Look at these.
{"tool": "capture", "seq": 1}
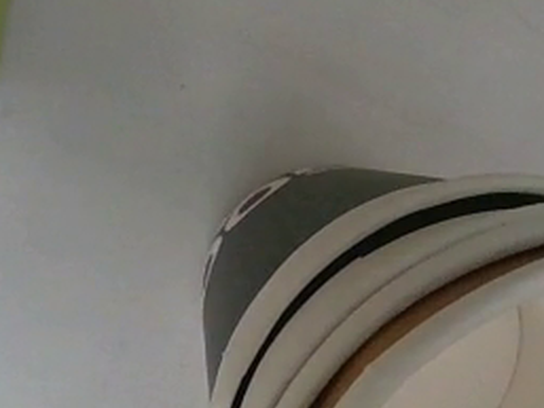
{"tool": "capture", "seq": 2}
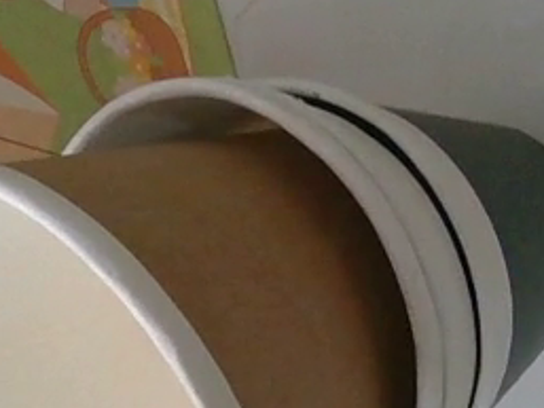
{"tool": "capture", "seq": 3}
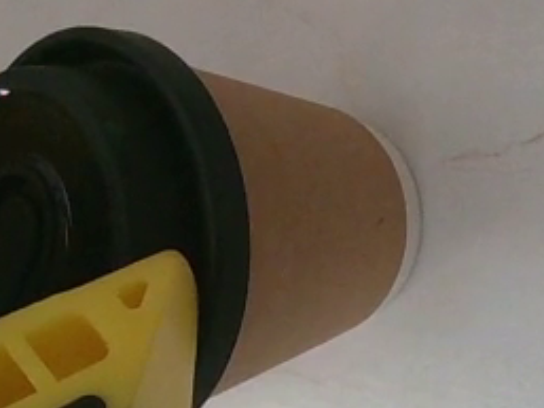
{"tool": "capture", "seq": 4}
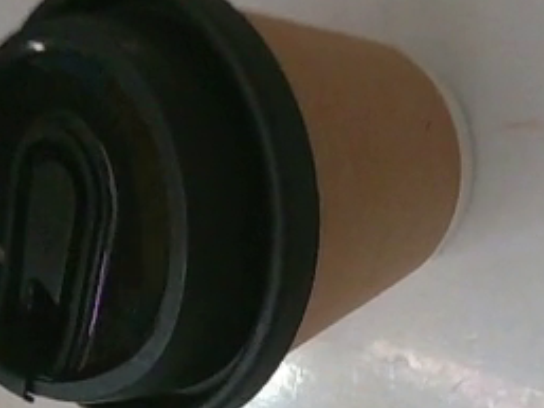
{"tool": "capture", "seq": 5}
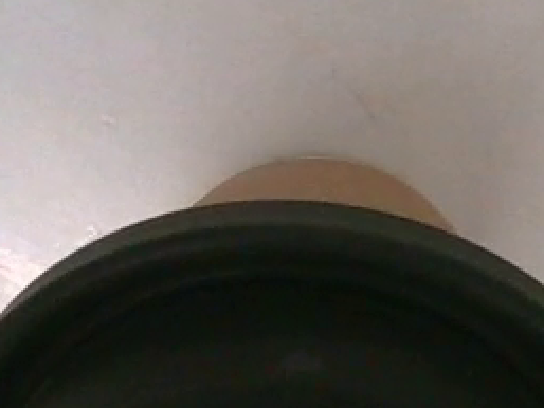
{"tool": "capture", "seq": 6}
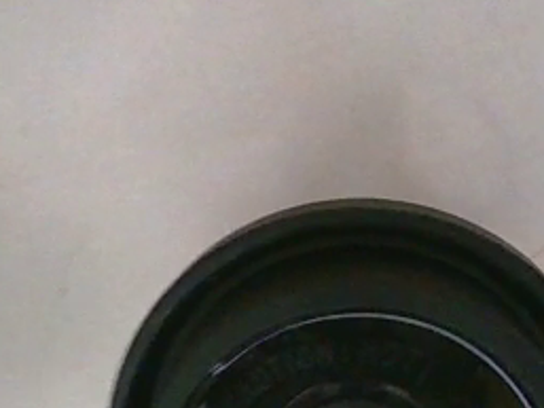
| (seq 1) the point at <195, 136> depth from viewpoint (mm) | 220 |
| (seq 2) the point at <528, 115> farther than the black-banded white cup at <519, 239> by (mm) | 78 |
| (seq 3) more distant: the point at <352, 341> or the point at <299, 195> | point at <352, 341> |
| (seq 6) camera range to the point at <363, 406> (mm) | 123 |
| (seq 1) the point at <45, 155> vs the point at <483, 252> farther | point at <45, 155> |
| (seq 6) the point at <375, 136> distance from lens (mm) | 225 |
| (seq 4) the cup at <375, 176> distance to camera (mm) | 165 |
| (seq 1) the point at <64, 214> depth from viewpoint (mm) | 218 |
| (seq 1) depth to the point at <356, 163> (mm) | 228 |
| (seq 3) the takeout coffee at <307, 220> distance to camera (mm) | 177 |
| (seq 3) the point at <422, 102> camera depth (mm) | 227 |
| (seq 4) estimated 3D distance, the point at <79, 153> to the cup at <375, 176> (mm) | 57 |
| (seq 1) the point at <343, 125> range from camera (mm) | 226 |
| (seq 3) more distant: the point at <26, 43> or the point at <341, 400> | point at <26, 43> |
